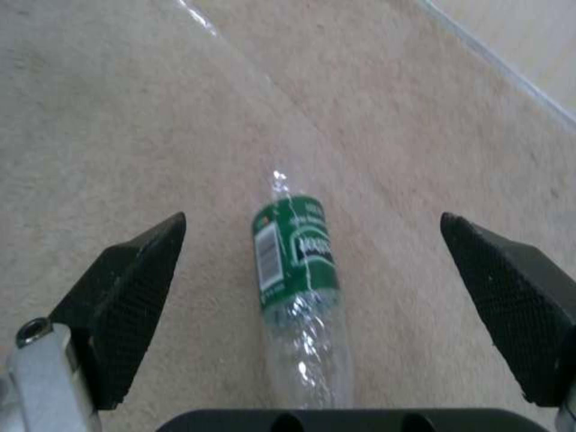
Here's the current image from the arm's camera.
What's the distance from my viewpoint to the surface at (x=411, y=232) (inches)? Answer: 10.2
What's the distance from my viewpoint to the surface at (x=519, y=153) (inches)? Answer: 14.1
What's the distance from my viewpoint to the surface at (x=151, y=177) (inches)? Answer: 9.3
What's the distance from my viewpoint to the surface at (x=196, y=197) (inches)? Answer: 9.5
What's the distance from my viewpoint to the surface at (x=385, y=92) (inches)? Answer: 13.6
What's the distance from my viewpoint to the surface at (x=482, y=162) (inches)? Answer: 13.0
